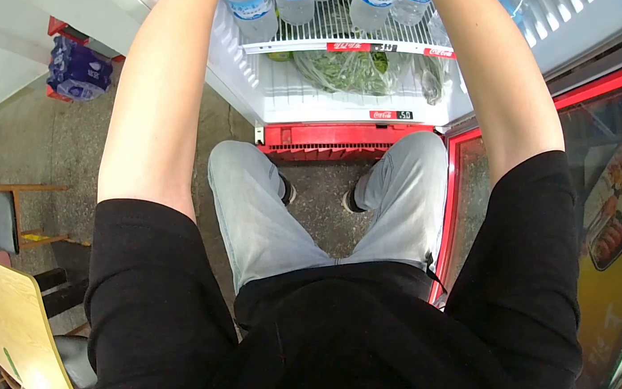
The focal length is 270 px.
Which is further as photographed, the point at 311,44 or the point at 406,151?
the point at 406,151

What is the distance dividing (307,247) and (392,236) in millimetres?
183

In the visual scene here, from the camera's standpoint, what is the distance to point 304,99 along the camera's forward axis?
28.08 inches

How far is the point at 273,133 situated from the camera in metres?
0.774

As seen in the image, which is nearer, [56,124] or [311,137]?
[311,137]

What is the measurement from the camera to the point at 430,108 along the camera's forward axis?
0.708 metres

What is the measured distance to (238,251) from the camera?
0.533m

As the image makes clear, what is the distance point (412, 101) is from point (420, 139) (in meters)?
0.202

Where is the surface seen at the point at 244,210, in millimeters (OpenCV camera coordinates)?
(-131, 31, 530)

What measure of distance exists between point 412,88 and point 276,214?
532 mm

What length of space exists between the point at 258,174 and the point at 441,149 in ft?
1.348

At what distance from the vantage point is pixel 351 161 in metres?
1.103

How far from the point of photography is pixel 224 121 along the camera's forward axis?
3.555ft

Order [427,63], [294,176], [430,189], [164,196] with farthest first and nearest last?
[294,176]
[427,63]
[430,189]
[164,196]

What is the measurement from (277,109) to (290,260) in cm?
40.4

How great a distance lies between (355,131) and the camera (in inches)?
30.32

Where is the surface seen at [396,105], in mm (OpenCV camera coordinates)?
(244, -239, 707)

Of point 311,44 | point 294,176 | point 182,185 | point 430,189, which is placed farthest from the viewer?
point 294,176

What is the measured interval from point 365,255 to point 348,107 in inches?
15.44

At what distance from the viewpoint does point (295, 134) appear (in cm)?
78.4

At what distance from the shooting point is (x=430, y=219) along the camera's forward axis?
0.535 metres

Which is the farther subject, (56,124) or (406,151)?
(56,124)

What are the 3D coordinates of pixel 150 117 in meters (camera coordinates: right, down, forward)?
(-0.100, -0.050, 0.147)
